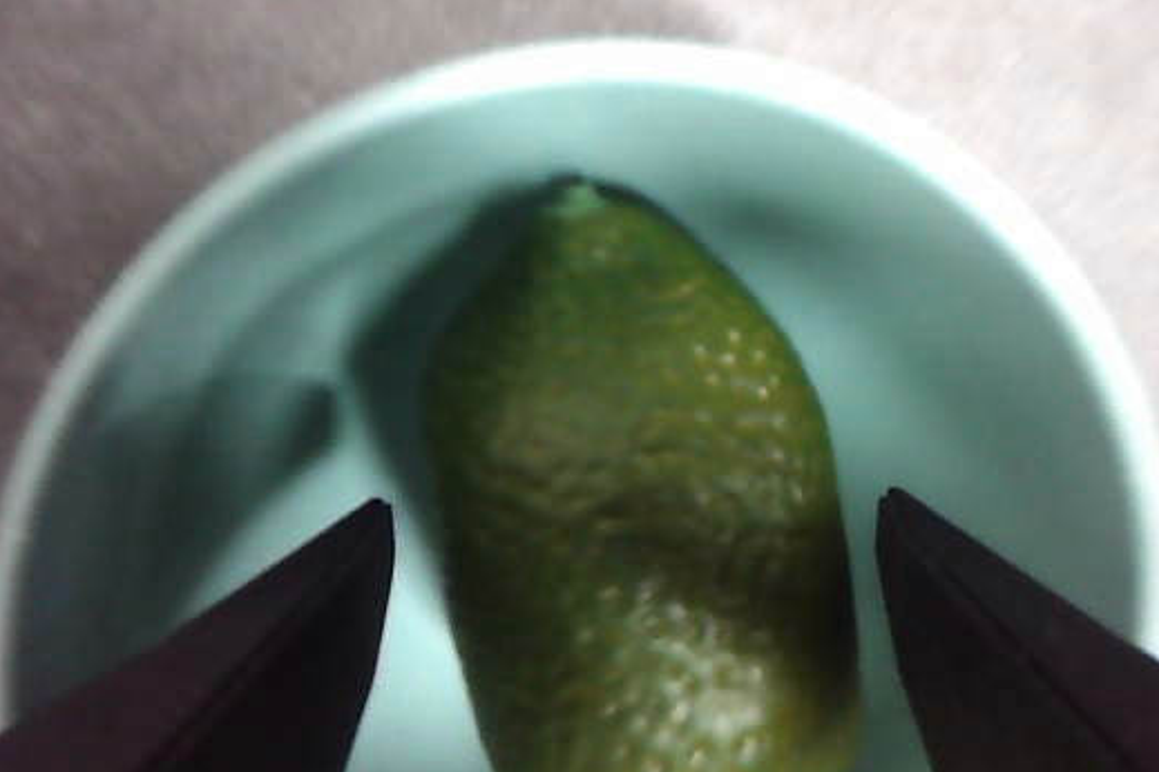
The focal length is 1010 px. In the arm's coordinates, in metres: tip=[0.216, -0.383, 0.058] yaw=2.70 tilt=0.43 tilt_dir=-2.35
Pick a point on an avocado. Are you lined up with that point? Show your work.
Avocado: at (648, 500)
Spot straight below the gripper: (648, 523)
Error right in the picture: about -0.003 m
Error up in the picture: about 0.006 m
Picture right, in the arm's axes = (cos(yaw), sin(yaw)) = (cos(2.70), sin(2.70)) = (-0.904, 0.427)
Picture up, in the arm's axes = (-sin(yaw), cos(yaw)) = (-0.427, -0.904)
Move = error right * picture right + error up * picture up = -0.003 * (-0.904, 0.427) + 0.006 * (-0.427, -0.904) = (0.000, -0.007) m
Goal = tip + move = (0.216, -0.383) + (0.000, -0.007) = (0.216, -0.390) m
Length of the move = sqrt(0.000^2 + (-0.007)^2) = 0.007 m
Lined up (within 0.02 m)? 0.007 < 0.02, so yes
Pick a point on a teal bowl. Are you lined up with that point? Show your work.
Teal bowl: at (179, 248)
Spot straight below the gripper: (648, 523)
Error right in the picture: about -0.049 m
Error up in the picture: about 0.032 m
Picture right, in the arm's axes = (cos(yaw), sin(yaw)) = (cos(2.70), sin(2.70)) = (-0.904, 0.427)
Picture up, in the arm's axes = (-sin(yaw), cos(yaw)) = (-0.427, -0.904)
Move = error right * picture right + error up * picture up = -0.049 * (-0.904, 0.427) + 0.032 * (-0.427, -0.904) = (0.031, -0.050) m
Goal = tip + move = (0.216, -0.383) + (0.031, -0.050) = (0.247, -0.433) m
Length of the move = sqrt(0.031^2 + (-0.050)^2) = 0.059 m
Lined up (within 0.02 m)? 0.059 >= 0.02, so no
